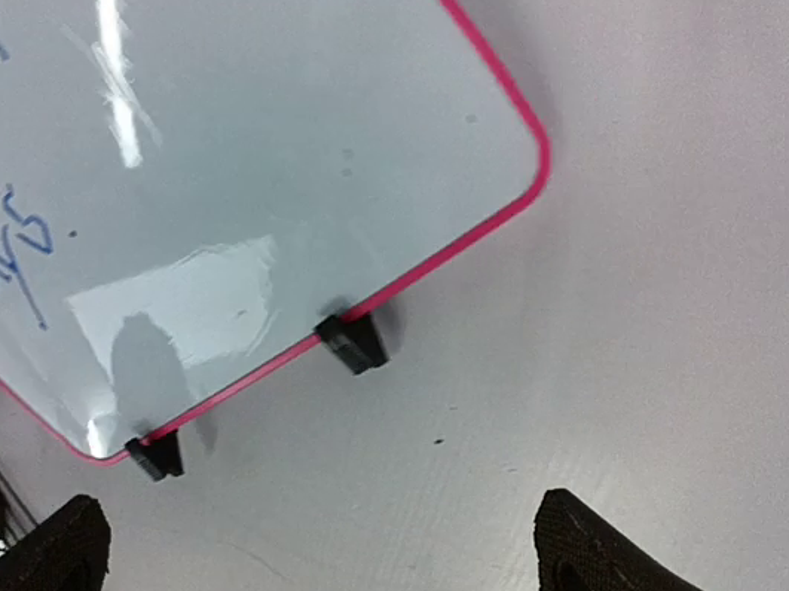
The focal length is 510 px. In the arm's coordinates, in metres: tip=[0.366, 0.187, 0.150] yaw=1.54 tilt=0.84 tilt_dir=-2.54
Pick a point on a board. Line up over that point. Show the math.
Board: pixel (303, 104)
Going straight down, the gripper lands at: (510, 427)
Error right in the image ≈ -0.055 m
Error up in the image ≈ 0.136 m
Image right, in the arm's axes = (cos(yaw), sin(yaw)) = (cos(1.54), sin(1.54)) = (0.031, 1.000)
Image up, in the arm's axes = (-sin(yaw), cos(yaw)) = (-1.000, 0.031)
Move = error right * image right + error up * image up = -0.055 * (0.031, 1.000) + 0.136 * (-1.000, 0.031) = (-0.138, -0.051) m
New position = tip + move = (0.366, 0.187) + (-0.138, -0.051) = (0.228, 0.136) m
Distance to move = sqrt((-0.138)^2 + (-0.051)^2) = 0.147 m
Lined up to begin with (within 0.02 m)? 0.147 >= 0.02, so no
